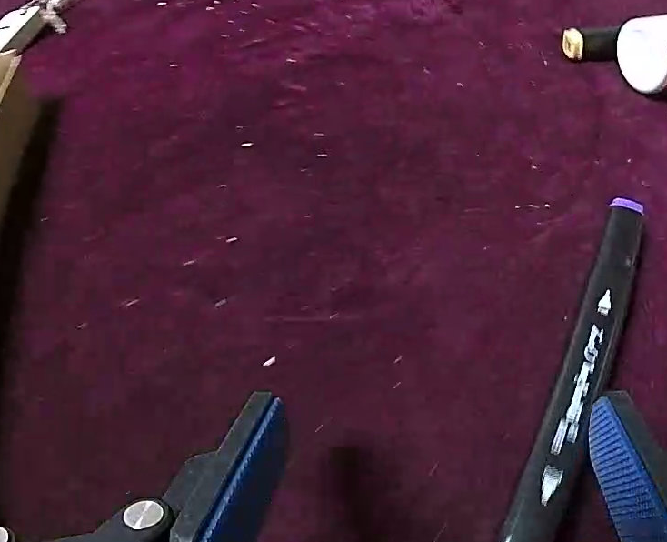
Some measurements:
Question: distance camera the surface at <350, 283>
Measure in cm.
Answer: ~17.5 cm

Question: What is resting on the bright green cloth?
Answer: The cloth is dark purple-red, not green; pens and small pale specks are on it.

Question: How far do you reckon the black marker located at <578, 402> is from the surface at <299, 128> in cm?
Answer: ~15.5 cm

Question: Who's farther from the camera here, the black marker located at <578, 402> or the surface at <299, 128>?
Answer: the surface at <299, 128>

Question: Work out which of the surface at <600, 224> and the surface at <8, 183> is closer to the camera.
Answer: the surface at <600, 224>

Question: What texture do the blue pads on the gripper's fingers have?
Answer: Fine ridges

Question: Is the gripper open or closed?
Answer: The gripper is open, with a wide gap between its fingers.

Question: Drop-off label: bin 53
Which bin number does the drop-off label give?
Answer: Bin 53

